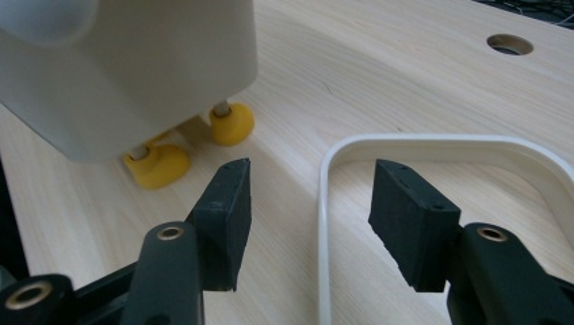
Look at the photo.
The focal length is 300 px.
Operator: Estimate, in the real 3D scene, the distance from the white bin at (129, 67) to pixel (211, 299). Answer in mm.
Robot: Around 144 mm.
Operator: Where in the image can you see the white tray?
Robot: (432, 145)
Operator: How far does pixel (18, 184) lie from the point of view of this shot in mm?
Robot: Around 253 mm.
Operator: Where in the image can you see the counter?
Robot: (379, 61)
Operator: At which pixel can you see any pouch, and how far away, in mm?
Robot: The camera can't see the pouch from here.
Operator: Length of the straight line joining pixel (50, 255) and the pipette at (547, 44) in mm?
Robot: I can't spot any pipette.
